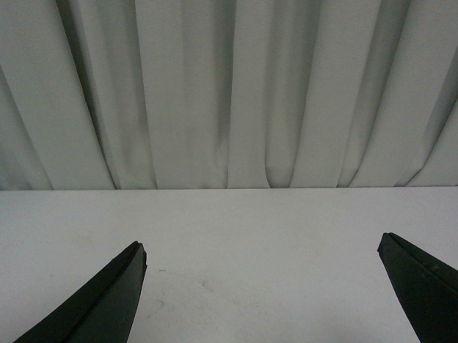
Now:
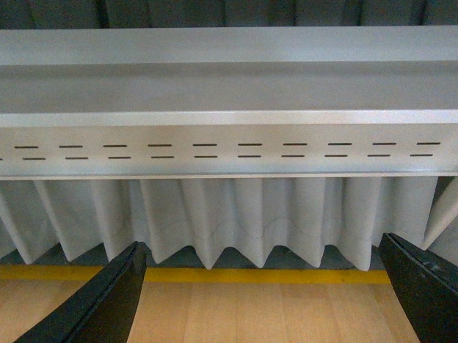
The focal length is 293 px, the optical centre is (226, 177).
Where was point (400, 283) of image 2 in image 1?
on the gripper
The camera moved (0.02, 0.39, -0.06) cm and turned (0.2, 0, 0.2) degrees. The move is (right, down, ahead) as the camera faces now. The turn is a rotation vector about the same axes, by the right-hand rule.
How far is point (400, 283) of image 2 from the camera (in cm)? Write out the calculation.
In image 1: it moves with the camera, so can't triangulate
Depth ≈ 8.9 cm
